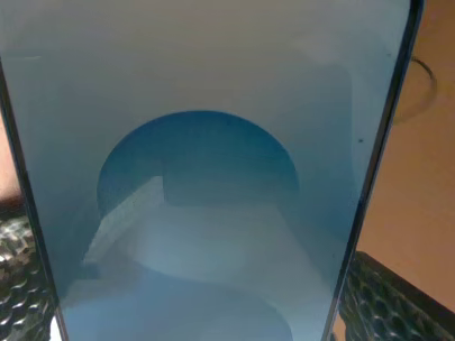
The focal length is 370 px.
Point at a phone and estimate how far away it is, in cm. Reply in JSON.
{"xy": [198, 65], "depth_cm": 6.9}
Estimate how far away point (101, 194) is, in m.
0.08
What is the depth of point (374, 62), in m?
0.07
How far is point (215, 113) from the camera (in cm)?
7.4
